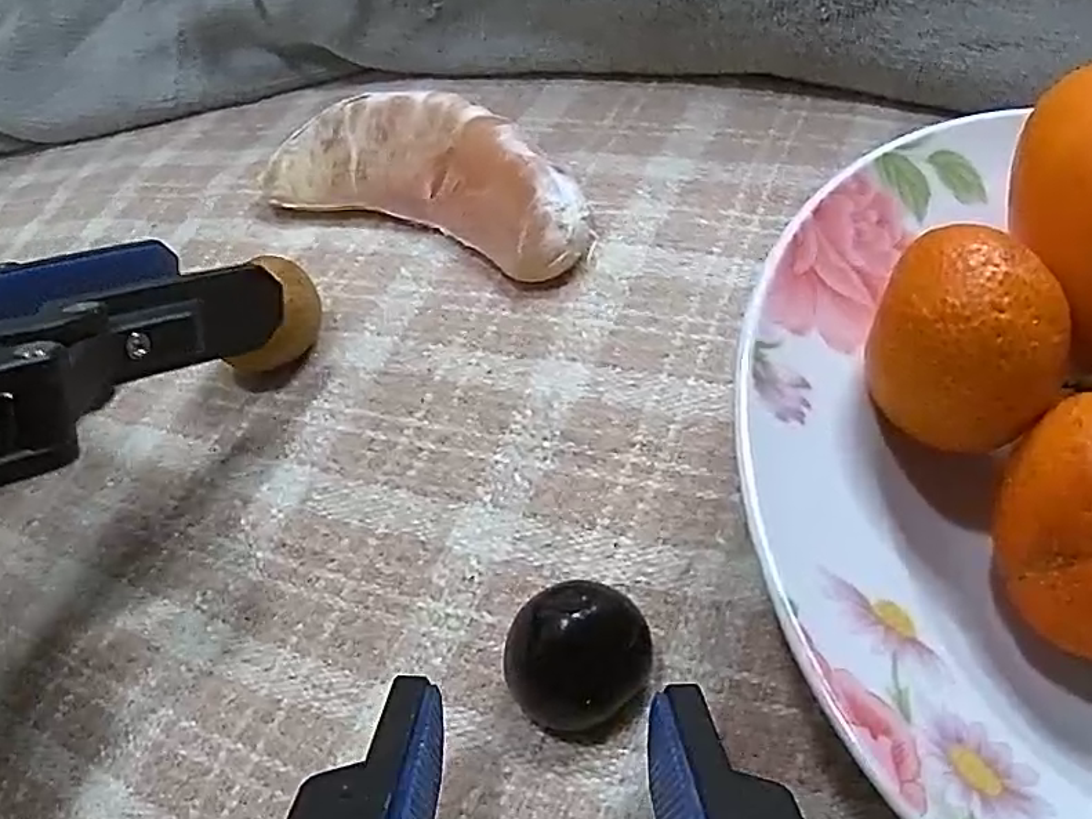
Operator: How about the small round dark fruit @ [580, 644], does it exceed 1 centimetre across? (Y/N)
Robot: Y
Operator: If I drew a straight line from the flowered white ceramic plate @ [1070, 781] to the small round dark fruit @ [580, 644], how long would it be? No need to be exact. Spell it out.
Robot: eight centimetres
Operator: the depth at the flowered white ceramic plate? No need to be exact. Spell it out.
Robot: ten centimetres
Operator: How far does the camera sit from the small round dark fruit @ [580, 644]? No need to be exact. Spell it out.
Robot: thirteen centimetres
